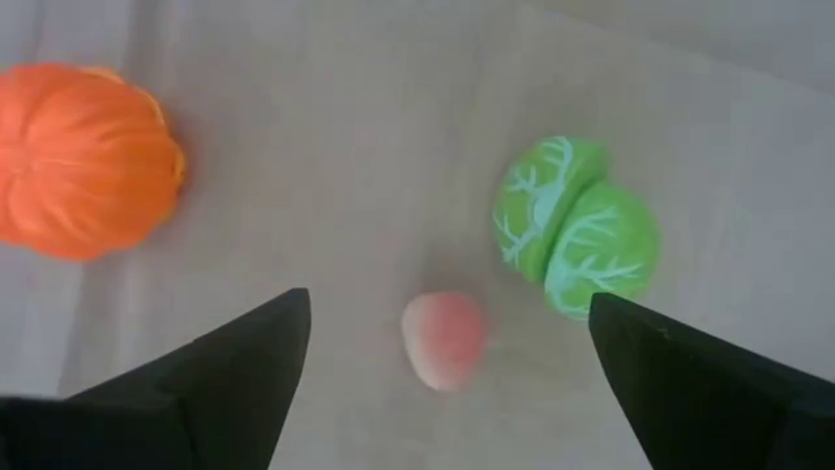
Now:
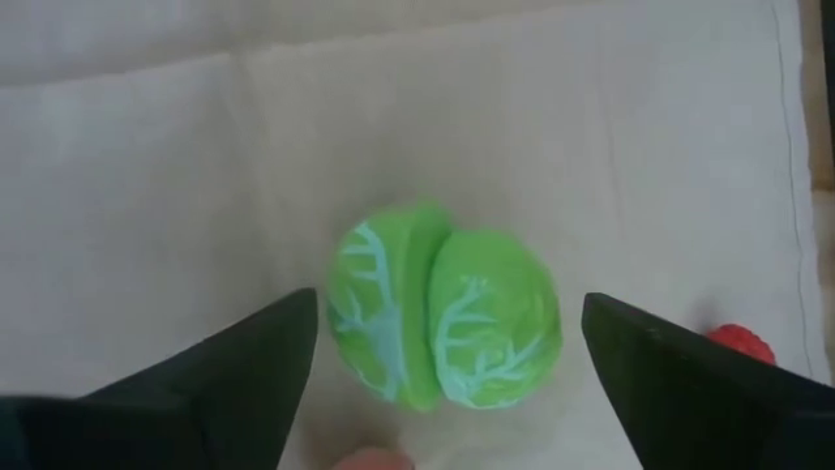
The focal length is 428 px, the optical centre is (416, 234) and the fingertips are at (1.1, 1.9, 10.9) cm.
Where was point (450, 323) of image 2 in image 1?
[580, 227]
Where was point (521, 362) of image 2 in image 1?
[615, 276]
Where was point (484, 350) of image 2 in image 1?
[595, 255]
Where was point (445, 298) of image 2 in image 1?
[586, 209]
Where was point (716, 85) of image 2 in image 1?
out of view
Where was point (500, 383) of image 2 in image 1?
[590, 286]
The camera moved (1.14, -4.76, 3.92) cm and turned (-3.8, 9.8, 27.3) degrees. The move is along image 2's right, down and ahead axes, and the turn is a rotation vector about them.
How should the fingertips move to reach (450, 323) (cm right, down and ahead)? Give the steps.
Match in image 1: (580, 227)
Lens distortion: small
Corrected for the turn = (580, 227) rotated by (3.8, -9.8, -27.3) degrees = (477, 145)
Shift in y = 145 − 323 = -178 px
Pixels from centre = 145 − 234 = -89 px
Depth = (focal length × move down − pixels from centre × move ahead) / shift = (428 × (-4.76) − (-89) × 3.92) / (-178) = (-2037.28 − (-348.88)) / (-178) = -1688.4 / (-178) = 9.5 cm
Right of the camera = (x − centre x) × depth / focal length = (450 − 416) × 9.5 / 428 = 0.8 cm
Down from the camera = (y − centre y) × depth / focal length = (323 − 234) × 9.5 / 428 = 2.0 cm
From the fingertips = (right, down, depth) − fingertips = (0.8, 2.0, 9.5) − (1.1, 1.9, 10.9) = (-0.3, 0.1, -1.4) cm
Between the fingers? yes
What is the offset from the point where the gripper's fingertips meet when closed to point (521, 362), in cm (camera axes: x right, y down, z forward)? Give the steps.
Match in image 1: (615, 276)
Lens distortion: small
Corrected for the turn = (615, 276) rotated by (3.8, -9.8, -27.3) degrees = (525, 173)
Shift in y = 173 − 362 = -189 px
Pixels from centre = 173 − 234 = -61 px
Depth = (focal length × move down − pixels from centre × move ahead) / shift = (428 × (-4.76) − (-61) × 3.92) / (-189) = (-2037.28 − (-239.12)) / (-189) = -1798.16 / (-189) = 9.5 cm
Right of the camera = (x − centre x) × depth / focal length = (521 − 416) × 9.5 / 428 = 2.3 cm
Down from the camera = (y − centre y) × depth / focal length = (362 − 234) × 9.5 / 428 = 2.8 cm
From the fingertips = (right, down, depth) − fingertips = (2.3, 2.8, 9.5) − (1.1, 1.9, 10.9) = (1.2, 0.9, -1.4) cm
Between the fingers? yes
